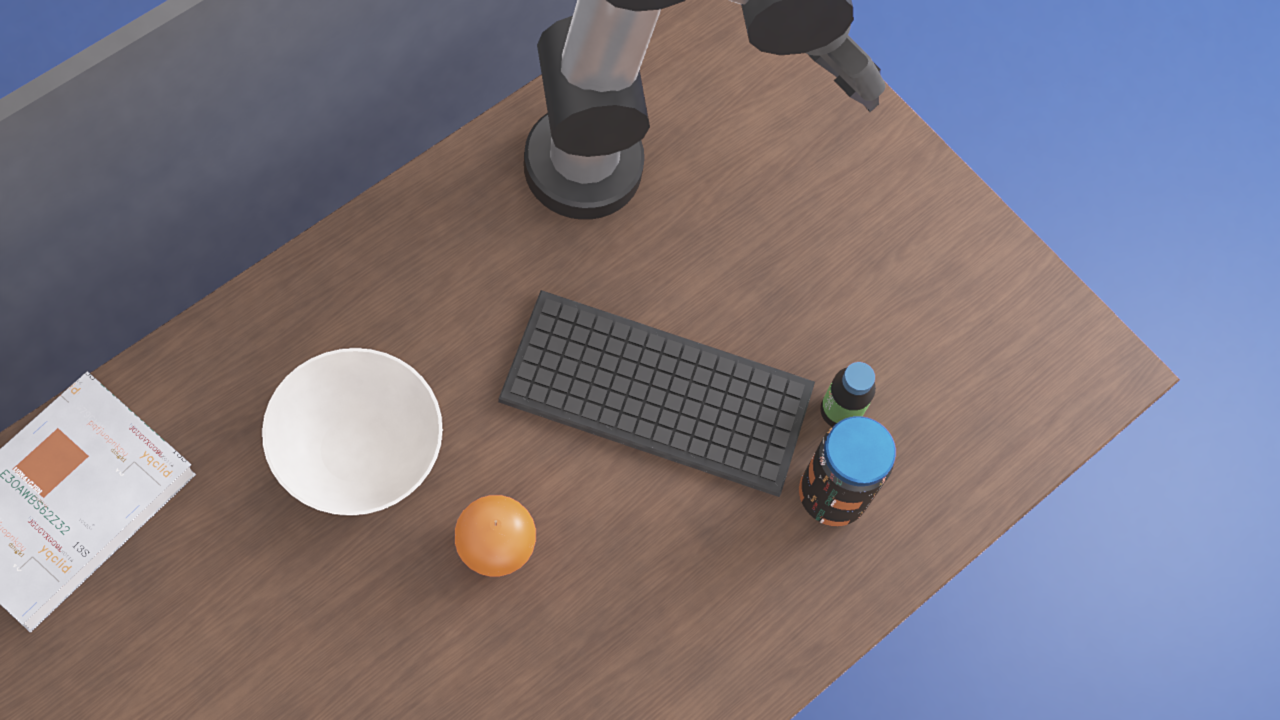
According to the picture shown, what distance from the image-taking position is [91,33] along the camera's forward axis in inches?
111.54

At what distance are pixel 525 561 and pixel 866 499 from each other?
1.094ft

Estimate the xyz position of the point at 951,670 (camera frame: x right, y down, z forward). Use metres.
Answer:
(0.469, 0.468, 2.542)

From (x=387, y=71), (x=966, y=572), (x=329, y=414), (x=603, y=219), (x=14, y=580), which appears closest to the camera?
(x=14, y=580)

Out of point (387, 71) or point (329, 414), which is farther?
point (387, 71)

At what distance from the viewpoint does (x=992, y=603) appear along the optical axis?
258.9cm

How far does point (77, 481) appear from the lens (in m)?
1.62

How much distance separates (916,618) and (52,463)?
1398mm

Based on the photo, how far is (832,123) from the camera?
1.89 meters

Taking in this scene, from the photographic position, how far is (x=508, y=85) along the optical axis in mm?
2219

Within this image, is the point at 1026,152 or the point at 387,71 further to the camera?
the point at 1026,152

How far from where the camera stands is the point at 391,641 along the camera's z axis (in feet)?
5.30

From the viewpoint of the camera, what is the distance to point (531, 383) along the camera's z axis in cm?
171.7

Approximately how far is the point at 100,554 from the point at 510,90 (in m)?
0.90

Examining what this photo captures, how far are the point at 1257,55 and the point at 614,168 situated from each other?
1717 mm

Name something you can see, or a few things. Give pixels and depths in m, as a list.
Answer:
- bowl [352, 431]: 1.690 m
- jar [847, 471]: 1.581 m

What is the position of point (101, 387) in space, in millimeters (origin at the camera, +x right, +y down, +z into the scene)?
(-528, 27, 1656)

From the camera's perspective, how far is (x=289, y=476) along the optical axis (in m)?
1.64
